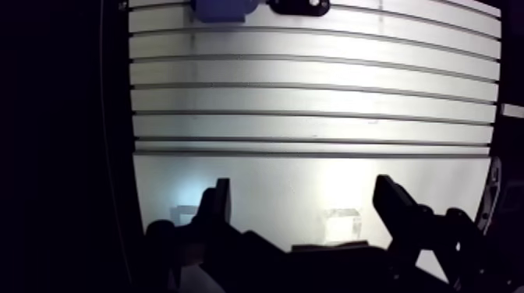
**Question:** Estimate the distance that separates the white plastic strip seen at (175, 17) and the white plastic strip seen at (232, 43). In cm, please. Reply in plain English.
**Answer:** Best guess: 11.6 cm.

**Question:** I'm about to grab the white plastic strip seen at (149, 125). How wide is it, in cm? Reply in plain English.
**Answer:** Approximately 3.8 cm.

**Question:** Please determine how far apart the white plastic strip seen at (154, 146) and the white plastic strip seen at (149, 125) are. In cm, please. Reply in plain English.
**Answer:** Estimated: 4.1 cm.

